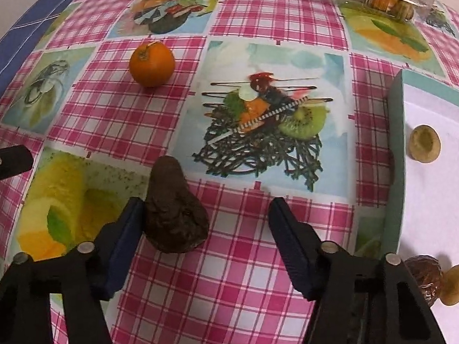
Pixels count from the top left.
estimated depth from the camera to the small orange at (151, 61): 0.158m
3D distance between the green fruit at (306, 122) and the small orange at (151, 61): 0.114m
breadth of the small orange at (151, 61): 0.034m
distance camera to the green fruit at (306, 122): 0.143m
